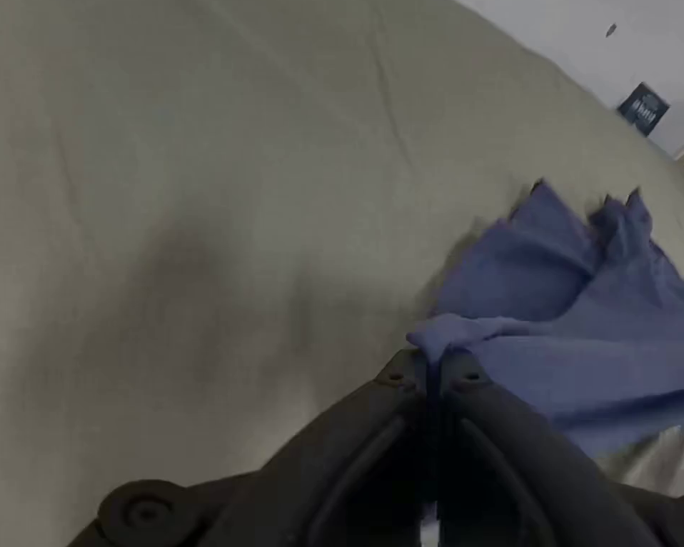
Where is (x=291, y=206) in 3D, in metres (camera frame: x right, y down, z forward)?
(-0.033, -0.043, 0.262)

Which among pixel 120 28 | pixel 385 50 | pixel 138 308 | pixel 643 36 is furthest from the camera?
pixel 643 36

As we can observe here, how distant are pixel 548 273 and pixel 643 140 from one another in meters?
0.934

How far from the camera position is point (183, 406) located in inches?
7.07

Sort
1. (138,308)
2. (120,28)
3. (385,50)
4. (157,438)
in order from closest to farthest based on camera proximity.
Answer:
(157,438)
(138,308)
(120,28)
(385,50)

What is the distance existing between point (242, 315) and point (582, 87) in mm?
1096

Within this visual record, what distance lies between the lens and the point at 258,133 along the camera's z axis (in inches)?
11.05

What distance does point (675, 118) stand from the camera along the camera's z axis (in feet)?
3.162

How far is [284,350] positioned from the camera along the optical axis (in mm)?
214

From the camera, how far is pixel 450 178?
351mm

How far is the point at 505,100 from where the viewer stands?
0.526 meters

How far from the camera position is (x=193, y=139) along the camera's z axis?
253 millimetres

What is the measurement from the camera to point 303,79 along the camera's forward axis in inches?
13.19

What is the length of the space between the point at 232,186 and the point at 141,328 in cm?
10.6

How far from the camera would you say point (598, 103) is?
2.763 feet

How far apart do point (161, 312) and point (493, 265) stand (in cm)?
23.2

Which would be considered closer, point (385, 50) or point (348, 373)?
point (348, 373)

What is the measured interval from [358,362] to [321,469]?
6.19 inches

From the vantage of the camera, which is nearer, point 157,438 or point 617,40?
point 157,438

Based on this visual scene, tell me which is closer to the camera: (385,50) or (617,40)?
(385,50)

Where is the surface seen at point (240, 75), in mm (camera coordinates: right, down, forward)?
(-90, -156, 302)

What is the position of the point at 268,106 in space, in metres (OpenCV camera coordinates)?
(-0.062, -0.126, 0.297)

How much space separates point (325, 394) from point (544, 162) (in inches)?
16.63
